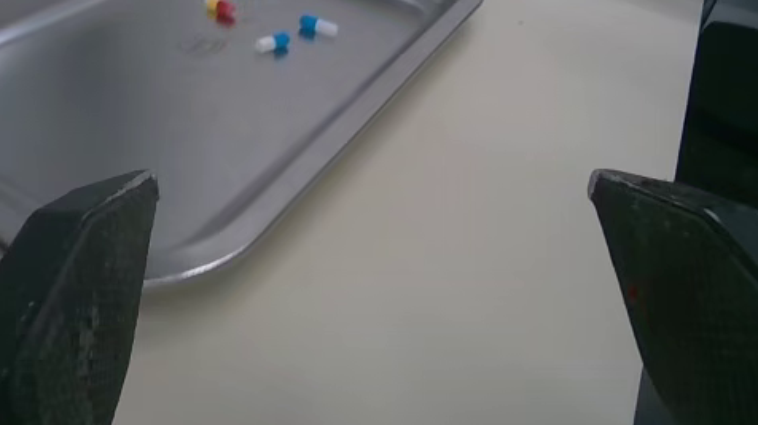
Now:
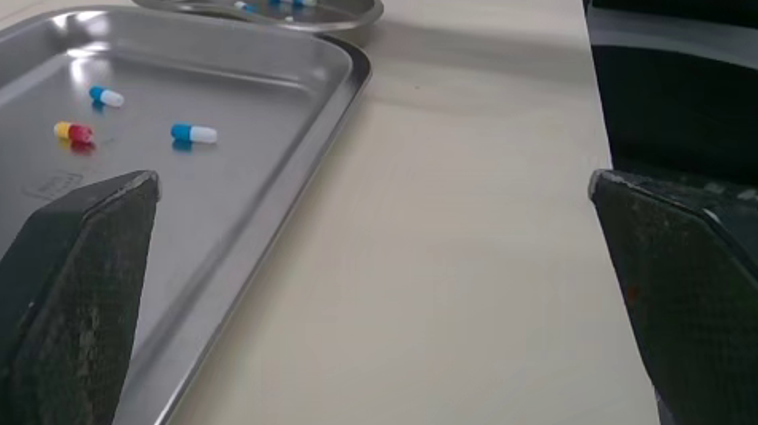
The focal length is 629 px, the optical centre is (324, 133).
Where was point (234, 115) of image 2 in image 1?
[354, 17]
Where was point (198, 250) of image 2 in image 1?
[309, 118]
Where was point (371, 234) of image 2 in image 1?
[452, 135]
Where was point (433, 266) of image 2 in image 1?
[498, 170]
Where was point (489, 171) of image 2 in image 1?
[567, 106]
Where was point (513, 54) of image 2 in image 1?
[620, 10]
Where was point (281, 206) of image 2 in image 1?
[383, 95]
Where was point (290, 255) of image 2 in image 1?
[382, 137]
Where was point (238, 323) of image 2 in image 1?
[333, 176]
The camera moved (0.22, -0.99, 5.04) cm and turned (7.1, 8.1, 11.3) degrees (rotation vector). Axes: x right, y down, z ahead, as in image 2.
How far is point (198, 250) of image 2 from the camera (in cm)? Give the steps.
Same point in image 1: (309, 118)
Lens distortion: small
With the camera's turn undone = (309, 118) rotated by (-7.1, -8.1, -11.3) degrees = (224, 208)
Shift in y = 208 - 250 = -42 px
Pixels from centre = 208 - 133 = 75 px
Depth = (focal length × move down - pixels from centre × move ahead) / shift = (629 × (-0.99) - 75 × 5.04) / (-42) = (-622.71 - 378) / (-42) = -1000.71 / (-42) = 23.8 cm
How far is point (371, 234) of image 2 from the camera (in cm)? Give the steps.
Same point in image 1: (452, 135)
Lens distortion: small
With the camera's turn undone = (452, 135) rotated by (-7.1, -8.1, -11.3) degrees = (368, 196)
Shift in y = 196 - 234 = -38 px
Pixels from centre = 196 - 133 = 63 px
Depth = (focal length × move down - pixels from centre × move ahead) / shift = (629 × (-0.99) - 63 × 5.04) / (-38) = (-622.71 - 317.52) / (-38) = -940.23 / (-38) = 24.7 cm
